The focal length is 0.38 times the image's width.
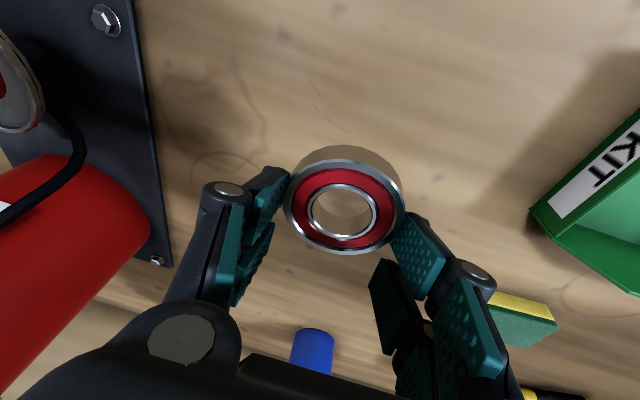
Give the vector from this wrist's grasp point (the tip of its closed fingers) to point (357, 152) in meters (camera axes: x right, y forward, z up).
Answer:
(0.011, -0.010, 0.044)

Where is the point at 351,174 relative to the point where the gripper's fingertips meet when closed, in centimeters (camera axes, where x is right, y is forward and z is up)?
(0.9, -1.2, 3.4)

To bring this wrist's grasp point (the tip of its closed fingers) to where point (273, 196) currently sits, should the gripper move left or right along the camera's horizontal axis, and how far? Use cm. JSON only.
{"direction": "left", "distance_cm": 2.4}

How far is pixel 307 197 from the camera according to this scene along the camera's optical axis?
0.416ft

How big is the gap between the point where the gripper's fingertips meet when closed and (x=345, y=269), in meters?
0.242

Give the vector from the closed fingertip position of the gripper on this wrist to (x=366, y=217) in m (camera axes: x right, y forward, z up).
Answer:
(0.019, 0.011, 0.013)

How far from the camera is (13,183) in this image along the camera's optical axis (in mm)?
256

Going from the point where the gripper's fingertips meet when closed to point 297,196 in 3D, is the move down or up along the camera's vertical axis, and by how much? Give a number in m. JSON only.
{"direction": "up", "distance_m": 0.025}

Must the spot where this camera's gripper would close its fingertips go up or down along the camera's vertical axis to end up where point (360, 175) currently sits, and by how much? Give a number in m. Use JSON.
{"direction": "up", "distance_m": 0.034}

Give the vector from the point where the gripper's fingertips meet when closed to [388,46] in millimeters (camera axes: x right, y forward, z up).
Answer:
(45, 63, 136)

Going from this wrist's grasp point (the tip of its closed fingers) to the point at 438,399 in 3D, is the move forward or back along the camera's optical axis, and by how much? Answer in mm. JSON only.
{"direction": "back", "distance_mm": 52}

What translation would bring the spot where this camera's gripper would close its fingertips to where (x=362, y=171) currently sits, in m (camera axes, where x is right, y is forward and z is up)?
(0.013, -0.015, 0.035)

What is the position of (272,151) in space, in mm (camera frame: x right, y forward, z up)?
(-48, 261, 49)

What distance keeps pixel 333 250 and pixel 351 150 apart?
2.32 inches

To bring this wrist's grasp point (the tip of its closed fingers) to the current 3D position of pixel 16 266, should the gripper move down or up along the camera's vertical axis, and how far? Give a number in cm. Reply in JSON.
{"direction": "down", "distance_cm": 3.4}

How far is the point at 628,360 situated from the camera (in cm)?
37.3

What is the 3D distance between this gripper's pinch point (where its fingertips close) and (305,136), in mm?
146

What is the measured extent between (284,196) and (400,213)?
5.7cm

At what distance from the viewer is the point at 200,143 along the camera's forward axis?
270 millimetres

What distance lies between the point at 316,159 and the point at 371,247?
0.058 metres
